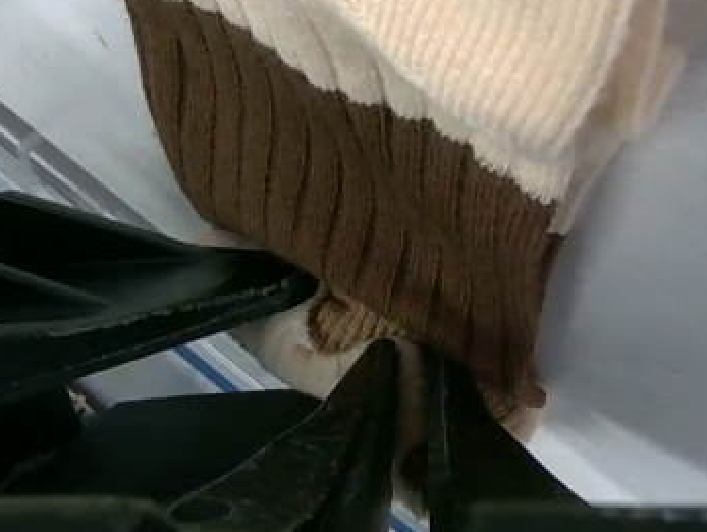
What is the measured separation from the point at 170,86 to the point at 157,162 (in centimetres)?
6.4

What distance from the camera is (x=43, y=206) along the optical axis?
0.579ft

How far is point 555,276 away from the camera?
118 millimetres

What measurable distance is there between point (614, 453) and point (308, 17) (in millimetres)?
97

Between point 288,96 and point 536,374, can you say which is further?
point 536,374

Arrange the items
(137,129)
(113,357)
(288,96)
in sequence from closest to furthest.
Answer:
(288,96) < (113,357) < (137,129)

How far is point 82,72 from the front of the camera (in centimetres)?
18.8

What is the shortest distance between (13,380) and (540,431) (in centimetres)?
9.8

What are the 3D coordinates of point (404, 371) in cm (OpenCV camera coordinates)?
(0.9, 1.8, 13.7)

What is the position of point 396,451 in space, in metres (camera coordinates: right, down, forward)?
(0.008, 0.032, 0.138)

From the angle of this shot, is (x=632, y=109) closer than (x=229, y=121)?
Yes

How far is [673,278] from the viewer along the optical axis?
99 millimetres

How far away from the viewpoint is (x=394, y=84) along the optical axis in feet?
0.324

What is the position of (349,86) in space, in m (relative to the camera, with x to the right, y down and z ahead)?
(0.000, -0.024, 0.106)

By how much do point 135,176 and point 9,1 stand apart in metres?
0.050

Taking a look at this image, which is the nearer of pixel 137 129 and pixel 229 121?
pixel 229 121

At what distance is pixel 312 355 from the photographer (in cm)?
15.0

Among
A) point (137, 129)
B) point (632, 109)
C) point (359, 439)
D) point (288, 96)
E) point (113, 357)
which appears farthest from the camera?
point (137, 129)

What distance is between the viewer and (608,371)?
12.7cm

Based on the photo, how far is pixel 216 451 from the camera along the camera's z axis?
0.163m

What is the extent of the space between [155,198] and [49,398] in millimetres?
57

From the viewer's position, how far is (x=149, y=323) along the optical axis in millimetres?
141
